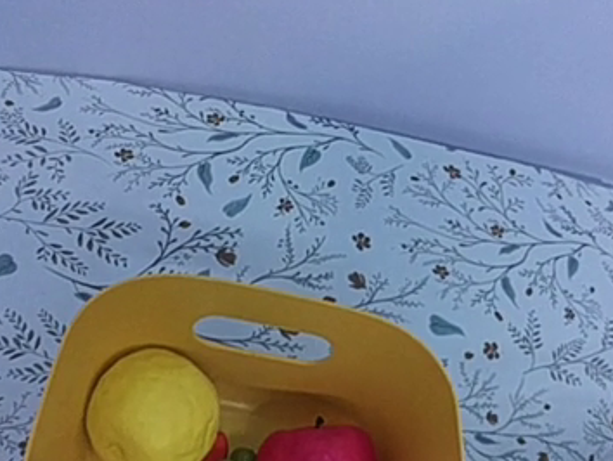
pixel column 149, row 61/pixel column 383, row 323 closer to camera: pixel column 383, row 323
true distance pixel column 241, row 226 to pixel column 404, row 309: 0.147 metres
camera depth of pixel column 404, row 309: 0.467 metres
viewer distance to pixel column 388, row 430: 0.348 metres
range to pixel column 326, row 122: 0.568 metres
